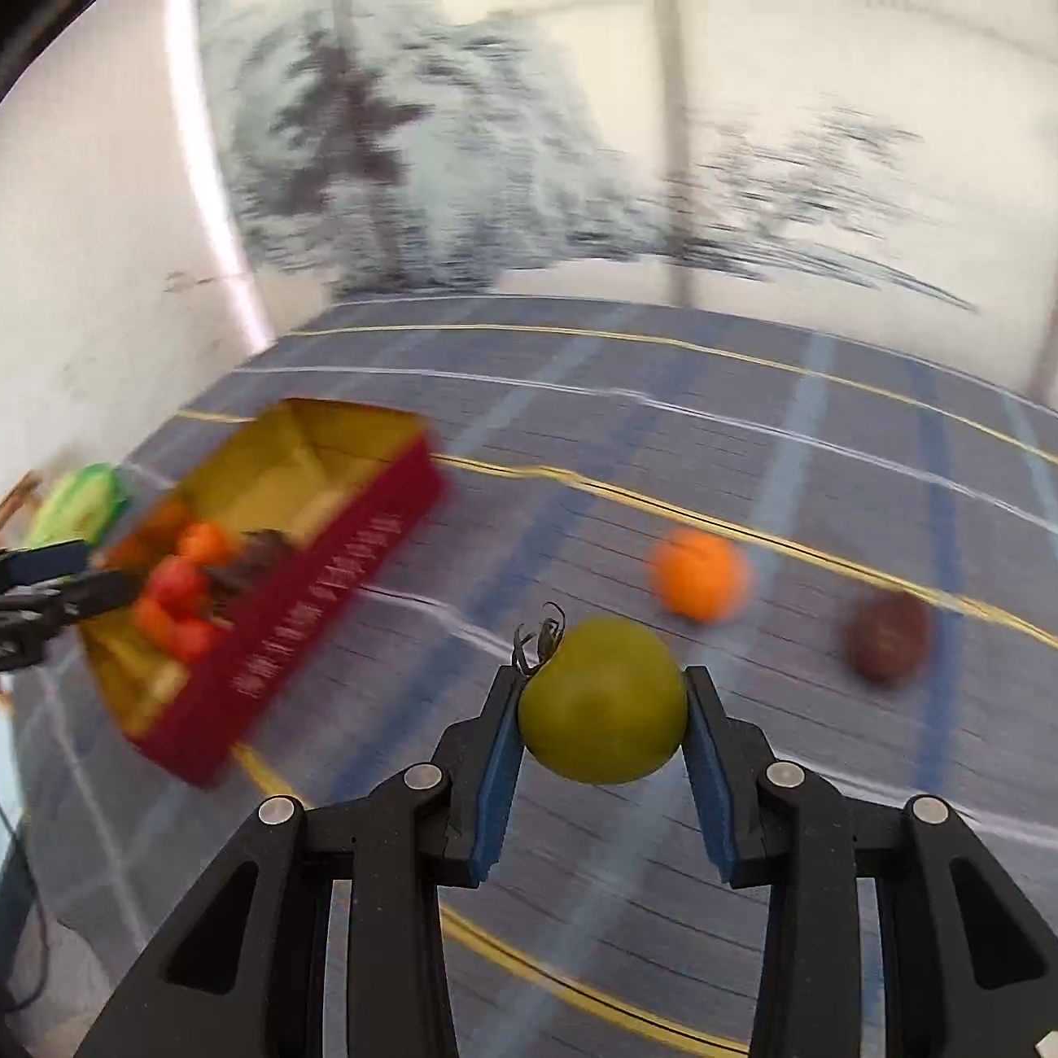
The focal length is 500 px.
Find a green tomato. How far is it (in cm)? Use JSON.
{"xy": [601, 709], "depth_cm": 9.6}
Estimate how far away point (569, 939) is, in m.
0.13
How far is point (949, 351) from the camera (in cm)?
46.2
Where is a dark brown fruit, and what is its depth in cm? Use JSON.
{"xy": [887, 636], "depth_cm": 17.6}
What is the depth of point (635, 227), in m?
0.56
